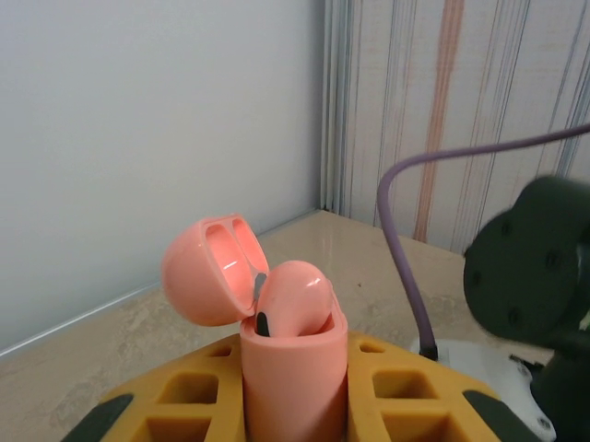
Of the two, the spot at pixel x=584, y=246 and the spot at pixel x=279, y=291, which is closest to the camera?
the spot at pixel x=279, y=291
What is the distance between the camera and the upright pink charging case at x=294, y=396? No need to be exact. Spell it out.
six centimetres
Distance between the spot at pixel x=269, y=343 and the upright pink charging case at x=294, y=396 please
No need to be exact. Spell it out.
one centimetre
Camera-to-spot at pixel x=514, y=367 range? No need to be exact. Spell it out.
twenty-two centimetres
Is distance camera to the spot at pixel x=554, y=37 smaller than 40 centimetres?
no
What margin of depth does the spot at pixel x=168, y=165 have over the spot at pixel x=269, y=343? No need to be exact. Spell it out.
sixty-one centimetres
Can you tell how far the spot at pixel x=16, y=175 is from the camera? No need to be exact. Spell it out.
fifty-one centimetres
